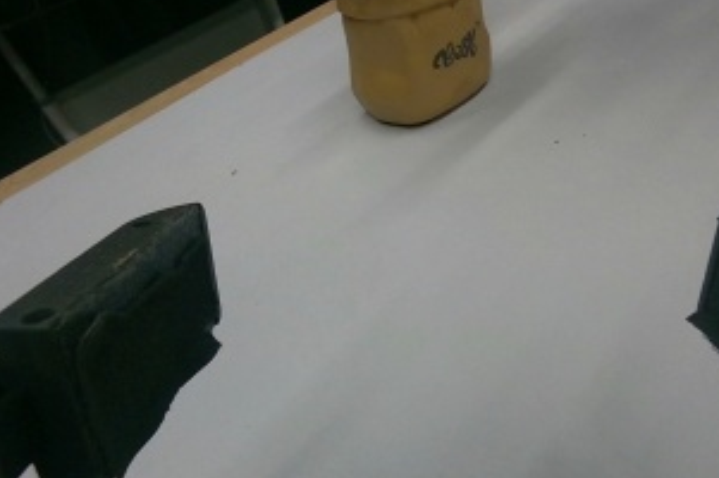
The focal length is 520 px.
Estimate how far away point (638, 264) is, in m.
0.184
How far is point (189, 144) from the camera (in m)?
0.340
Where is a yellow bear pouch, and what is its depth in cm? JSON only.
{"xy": [419, 39], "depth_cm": 26.0}
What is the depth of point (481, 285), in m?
0.192
